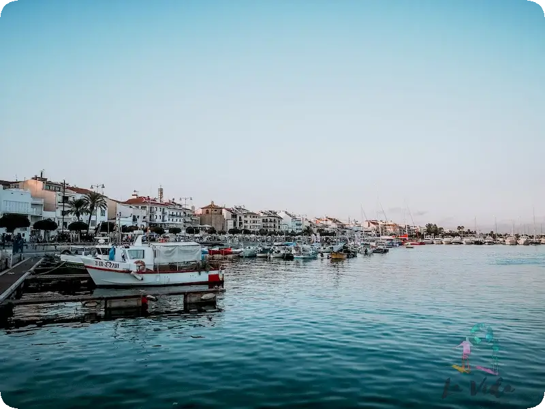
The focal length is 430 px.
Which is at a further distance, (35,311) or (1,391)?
(35,311)

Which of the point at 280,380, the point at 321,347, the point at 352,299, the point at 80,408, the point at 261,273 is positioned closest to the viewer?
the point at 80,408

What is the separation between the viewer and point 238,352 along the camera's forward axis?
62.3 ft

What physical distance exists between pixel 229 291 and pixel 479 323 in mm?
20706

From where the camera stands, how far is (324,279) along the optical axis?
51094mm

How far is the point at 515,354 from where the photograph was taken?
18.7m

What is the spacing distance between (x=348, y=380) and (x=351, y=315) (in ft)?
40.8

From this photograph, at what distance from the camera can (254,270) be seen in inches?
2389

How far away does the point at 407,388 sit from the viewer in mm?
14594

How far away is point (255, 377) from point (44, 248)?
6224 cm

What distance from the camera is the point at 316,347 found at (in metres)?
19.7

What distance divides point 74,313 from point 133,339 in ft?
26.3

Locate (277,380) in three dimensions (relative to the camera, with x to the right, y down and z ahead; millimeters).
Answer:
(182, 6259, 15297)

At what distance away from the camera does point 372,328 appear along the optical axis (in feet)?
76.8

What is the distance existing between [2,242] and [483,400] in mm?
73486

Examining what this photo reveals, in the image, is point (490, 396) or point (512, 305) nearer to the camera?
point (490, 396)

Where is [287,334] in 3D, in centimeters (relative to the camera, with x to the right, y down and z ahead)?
(76, 671, 2225)

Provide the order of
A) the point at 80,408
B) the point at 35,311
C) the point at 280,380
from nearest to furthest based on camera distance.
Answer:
the point at 80,408
the point at 280,380
the point at 35,311

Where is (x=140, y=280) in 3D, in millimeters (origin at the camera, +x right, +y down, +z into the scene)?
(-11640, 6707, 38000)

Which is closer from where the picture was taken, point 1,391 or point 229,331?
point 1,391

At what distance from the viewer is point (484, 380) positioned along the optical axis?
611 inches

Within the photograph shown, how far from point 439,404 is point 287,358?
6544 mm

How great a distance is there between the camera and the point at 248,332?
22703 mm
